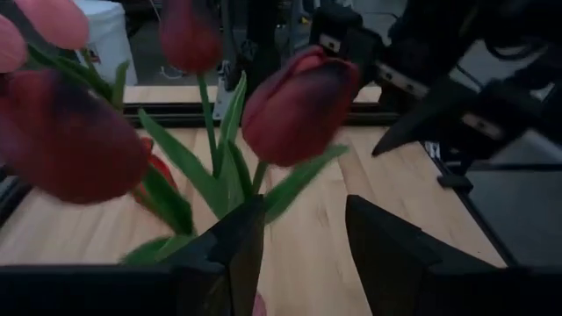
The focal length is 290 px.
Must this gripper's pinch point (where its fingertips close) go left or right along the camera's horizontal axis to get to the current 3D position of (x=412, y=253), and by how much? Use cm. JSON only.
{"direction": "right", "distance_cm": 1.9}

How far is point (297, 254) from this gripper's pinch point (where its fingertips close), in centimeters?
31.5

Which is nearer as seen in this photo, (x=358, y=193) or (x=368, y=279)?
(x=368, y=279)

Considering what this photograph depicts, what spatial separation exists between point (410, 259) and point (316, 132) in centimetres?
5.8

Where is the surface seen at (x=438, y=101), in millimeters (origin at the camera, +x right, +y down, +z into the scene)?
(115, -44, 208)

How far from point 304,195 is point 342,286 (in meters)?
0.161

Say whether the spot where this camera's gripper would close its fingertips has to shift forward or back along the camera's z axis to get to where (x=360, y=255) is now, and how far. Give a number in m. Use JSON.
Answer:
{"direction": "back", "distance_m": 0.018}

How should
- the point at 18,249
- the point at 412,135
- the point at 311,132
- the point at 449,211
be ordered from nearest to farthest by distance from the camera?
the point at 311,132 < the point at 412,135 < the point at 18,249 < the point at 449,211

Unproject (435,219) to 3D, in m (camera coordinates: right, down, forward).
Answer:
(0.251, 0.096, 0.463)

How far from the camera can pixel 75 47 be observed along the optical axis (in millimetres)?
209

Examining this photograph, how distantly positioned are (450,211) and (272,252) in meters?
0.308

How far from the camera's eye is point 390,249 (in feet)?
0.236

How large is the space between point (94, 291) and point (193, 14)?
0.512 ft

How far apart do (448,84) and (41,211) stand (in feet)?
1.827

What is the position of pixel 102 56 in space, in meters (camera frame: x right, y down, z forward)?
(-1.336, -0.769, 2.081)

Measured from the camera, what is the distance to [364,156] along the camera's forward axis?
1.870ft

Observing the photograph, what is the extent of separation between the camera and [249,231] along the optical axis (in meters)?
0.075

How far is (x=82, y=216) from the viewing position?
1.412ft

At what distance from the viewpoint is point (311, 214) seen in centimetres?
45.6

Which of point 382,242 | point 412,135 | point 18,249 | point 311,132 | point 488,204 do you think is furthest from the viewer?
point 488,204

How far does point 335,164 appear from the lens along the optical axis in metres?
0.547

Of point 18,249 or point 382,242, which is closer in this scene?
point 382,242

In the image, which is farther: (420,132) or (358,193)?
(358,193)

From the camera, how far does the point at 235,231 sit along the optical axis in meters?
0.074

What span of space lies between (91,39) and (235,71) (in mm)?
2028

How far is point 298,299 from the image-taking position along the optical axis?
1.166ft

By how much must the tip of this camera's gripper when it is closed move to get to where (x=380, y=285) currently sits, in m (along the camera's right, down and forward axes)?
(0.017, 0.016, -0.032)
